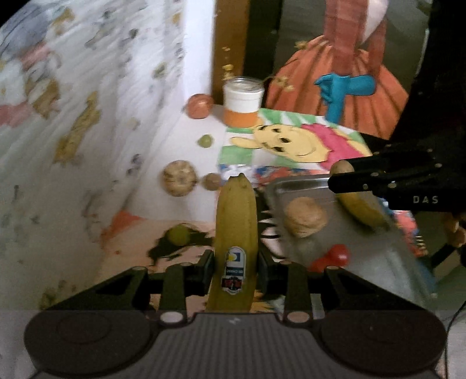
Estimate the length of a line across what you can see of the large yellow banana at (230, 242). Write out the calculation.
True size ≈ 3.0 cm
Endpoints: (214, 241), (257, 246)
Apparent size = √((257 - 214)² + (246 - 241)²) = 43 px
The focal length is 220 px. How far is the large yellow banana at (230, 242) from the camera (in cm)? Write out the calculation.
Depth = focal length × true size / apparent size = 220 × 3.0 / 43 = 15.3 cm
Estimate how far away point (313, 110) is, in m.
0.742
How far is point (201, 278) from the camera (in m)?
0.104
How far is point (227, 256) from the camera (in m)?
0.140
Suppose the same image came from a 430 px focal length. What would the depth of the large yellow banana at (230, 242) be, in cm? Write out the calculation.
Depth = focal length × true size / apparent size = 430 × 3.0 / 43 = 30.0 cm
